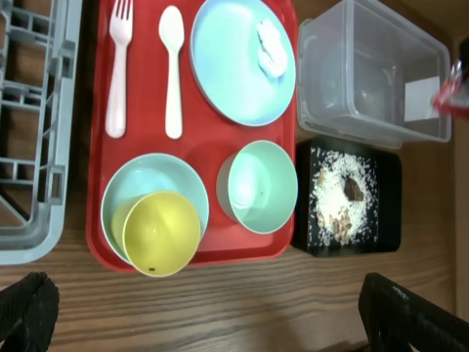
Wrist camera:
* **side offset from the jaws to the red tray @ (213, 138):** 0.6 centimeters to the right
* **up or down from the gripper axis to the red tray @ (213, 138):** down
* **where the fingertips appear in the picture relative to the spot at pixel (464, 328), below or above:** above
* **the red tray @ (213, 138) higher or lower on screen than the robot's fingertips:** higher
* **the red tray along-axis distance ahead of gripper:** 32.9 centimeters
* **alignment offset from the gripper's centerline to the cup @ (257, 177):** 6.9 centimeters to the right / 12.9 centimeters down
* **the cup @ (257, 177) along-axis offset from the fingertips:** 33.7 centimeters
